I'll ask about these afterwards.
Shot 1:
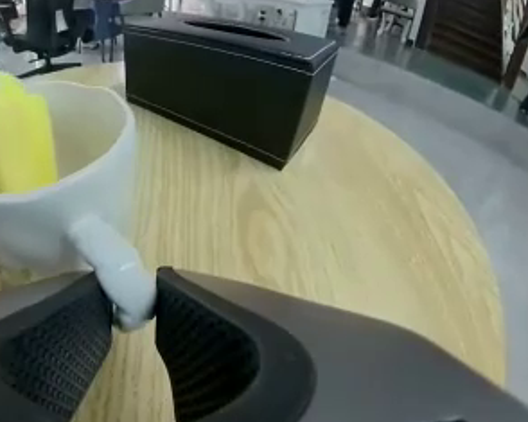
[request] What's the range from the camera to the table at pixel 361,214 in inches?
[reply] 10
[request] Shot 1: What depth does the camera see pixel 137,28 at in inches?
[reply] 8
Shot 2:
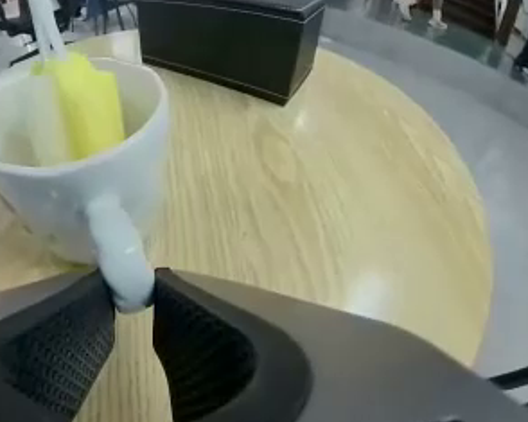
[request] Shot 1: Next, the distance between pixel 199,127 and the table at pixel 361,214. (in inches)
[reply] 7
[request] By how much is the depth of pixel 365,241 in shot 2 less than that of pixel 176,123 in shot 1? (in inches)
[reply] 3
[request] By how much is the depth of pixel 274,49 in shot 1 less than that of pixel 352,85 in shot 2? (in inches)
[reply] 6
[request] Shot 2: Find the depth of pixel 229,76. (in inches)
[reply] 11
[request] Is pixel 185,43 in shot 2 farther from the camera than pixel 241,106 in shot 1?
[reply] yes
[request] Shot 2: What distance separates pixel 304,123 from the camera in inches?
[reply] 11
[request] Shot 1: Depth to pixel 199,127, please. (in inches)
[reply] 11
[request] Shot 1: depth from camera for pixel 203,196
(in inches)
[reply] 9
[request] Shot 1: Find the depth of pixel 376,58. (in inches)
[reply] 100
